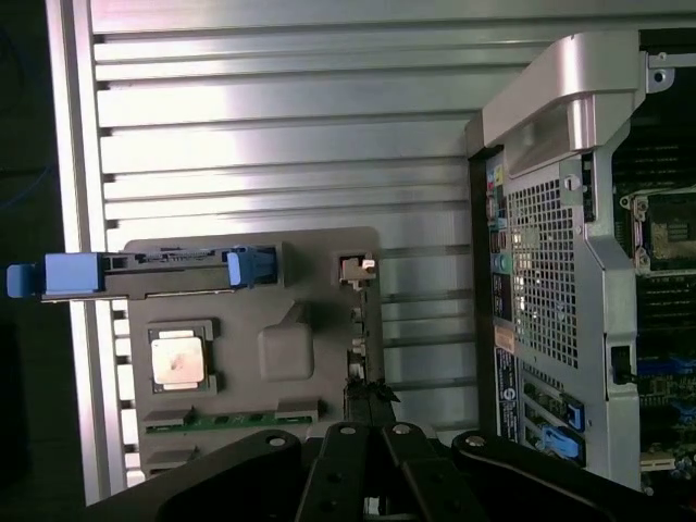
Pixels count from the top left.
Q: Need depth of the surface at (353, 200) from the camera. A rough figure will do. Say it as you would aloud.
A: three hundred seventy-nine millimetres
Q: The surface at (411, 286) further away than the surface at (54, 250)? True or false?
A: false
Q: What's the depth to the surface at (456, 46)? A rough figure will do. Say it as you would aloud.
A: three hundred seventy-five millimetres
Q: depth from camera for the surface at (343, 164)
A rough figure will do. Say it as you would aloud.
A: three hundred seventy-seven millimetres
